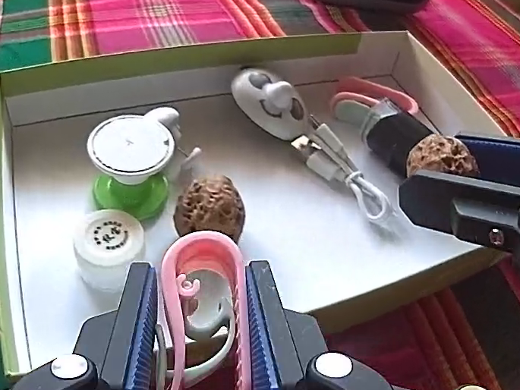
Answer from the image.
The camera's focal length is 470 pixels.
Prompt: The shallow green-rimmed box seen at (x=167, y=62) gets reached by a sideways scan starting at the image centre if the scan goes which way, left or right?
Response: left

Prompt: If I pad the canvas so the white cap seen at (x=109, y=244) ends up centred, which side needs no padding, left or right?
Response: right

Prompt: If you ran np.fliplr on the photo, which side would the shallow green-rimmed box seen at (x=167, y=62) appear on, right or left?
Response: right

